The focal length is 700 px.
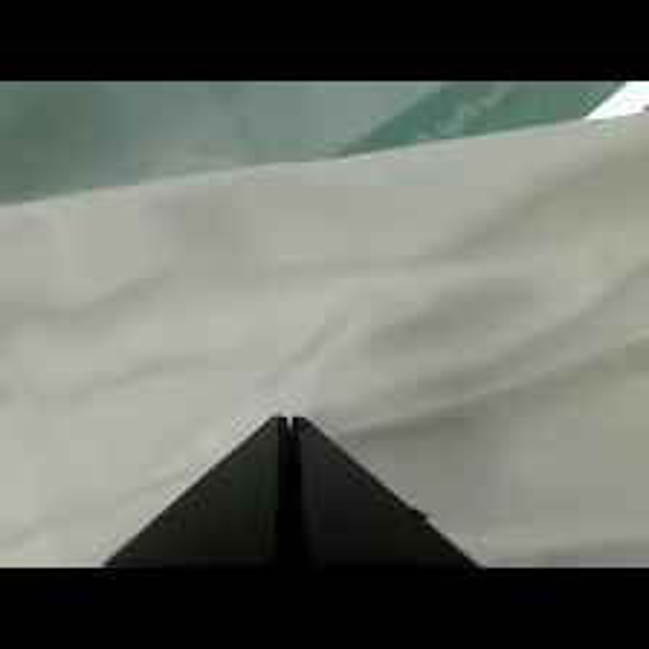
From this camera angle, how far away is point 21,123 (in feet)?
0.666

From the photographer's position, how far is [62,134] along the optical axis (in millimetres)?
211

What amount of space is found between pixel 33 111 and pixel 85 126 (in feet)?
0.052

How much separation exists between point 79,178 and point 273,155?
0.077 metres

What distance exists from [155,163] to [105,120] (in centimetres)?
2.1

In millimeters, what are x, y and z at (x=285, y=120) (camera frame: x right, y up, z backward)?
(-7, 82, -264)

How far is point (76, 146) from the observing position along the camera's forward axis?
0.214 meters

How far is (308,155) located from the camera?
0.892 ft

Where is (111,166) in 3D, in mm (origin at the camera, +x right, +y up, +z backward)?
(-61, 54, -221)

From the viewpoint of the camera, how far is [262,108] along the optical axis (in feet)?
0.842

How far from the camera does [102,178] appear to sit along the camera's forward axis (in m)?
0.219

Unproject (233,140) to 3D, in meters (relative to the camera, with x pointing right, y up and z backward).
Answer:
(-0.025, 0.070, -0.249)

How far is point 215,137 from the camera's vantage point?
245mm

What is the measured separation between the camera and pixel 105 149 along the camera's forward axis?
220 mm

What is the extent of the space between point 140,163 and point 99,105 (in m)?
0.021

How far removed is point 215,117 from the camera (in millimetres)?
244
